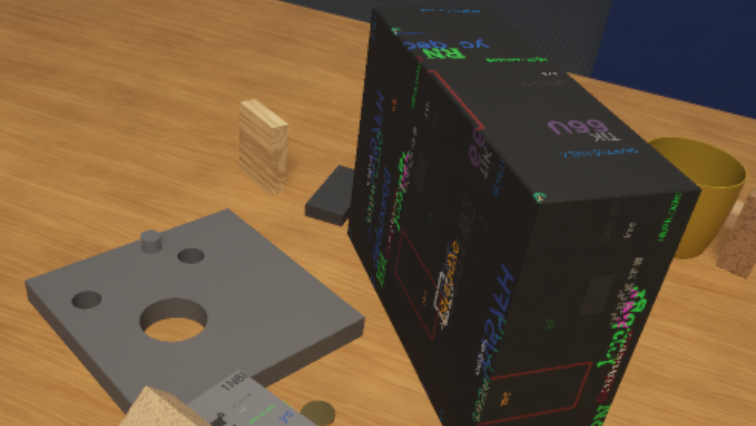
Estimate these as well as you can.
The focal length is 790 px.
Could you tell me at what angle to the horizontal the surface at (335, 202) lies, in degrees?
0°
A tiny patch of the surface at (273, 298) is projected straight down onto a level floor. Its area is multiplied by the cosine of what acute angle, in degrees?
0°
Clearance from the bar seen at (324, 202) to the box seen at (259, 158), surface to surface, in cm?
2.5 centimetres
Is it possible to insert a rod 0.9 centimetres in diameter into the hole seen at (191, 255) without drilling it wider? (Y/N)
Y
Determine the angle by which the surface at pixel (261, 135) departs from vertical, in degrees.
0°
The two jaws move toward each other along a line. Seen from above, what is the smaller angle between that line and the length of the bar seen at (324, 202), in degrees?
70°
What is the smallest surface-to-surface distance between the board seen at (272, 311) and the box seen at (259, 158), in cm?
4.8 centimetres
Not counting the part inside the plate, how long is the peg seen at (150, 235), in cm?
0.9 centimetres
